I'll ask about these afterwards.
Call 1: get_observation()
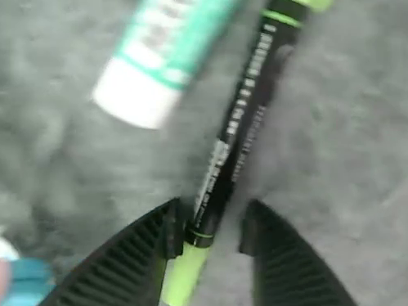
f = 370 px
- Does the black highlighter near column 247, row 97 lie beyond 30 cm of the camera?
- no
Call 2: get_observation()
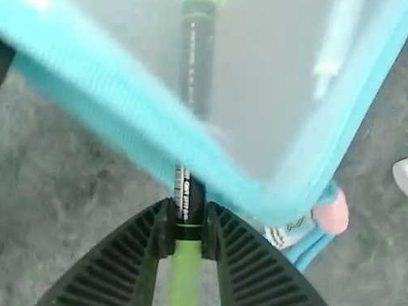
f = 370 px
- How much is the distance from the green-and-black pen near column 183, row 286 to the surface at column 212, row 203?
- 3.0 cm
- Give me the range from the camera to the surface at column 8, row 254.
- 21.6 cm
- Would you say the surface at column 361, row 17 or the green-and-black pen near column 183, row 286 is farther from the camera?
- the surface at column 361, row 17
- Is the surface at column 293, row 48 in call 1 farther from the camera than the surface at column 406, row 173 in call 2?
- no
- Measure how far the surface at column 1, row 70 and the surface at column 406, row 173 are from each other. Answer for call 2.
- 19.7 cm
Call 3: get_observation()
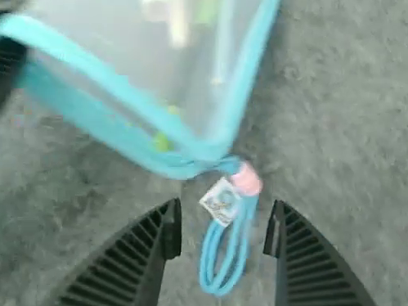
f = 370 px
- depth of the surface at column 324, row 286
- 9.1 cm
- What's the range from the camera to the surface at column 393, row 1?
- 32.4 cm
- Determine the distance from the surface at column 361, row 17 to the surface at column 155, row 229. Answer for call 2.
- 15.7 cm
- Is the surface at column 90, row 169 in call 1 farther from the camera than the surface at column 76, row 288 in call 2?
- yes
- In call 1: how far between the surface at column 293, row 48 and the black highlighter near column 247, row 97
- 1.8 cm
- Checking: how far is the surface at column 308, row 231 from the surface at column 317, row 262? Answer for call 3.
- 1.6 cm
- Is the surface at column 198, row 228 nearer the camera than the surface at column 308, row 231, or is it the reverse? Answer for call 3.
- the surface at column 308, row 231
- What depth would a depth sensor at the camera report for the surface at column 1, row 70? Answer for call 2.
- 12.1 cm
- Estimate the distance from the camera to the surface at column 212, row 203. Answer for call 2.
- 13.1 cm
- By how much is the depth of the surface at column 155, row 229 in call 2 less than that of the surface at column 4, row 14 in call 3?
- 8.7 cm
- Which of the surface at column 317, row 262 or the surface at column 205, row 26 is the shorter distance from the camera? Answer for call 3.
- the surface at column 317, row 262
